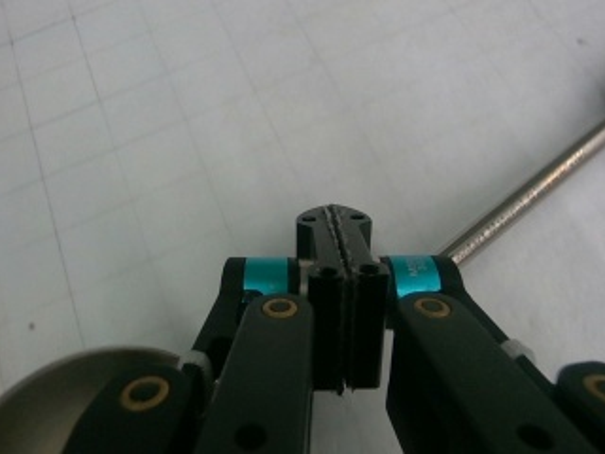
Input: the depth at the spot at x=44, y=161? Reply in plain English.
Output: Looking through the camera, the spot at x=44, y=161 is about 12.7 centimeters away.
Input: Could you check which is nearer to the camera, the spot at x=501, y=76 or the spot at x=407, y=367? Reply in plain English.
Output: Depth-wise, of the spot at x=501, y=76 and the spot at x=407, y=367, the nearer is the spot at x=407, y=367.
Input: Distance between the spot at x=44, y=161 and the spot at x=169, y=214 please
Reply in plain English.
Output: The distance from the spot at x=44, y=161 to the spot at x=169, y=214 is 4.7 centimeters.
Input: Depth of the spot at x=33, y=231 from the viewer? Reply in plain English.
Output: Seen from the camera, the spot at x=33, y=231 lies at a depth of 12.0 centimeters.
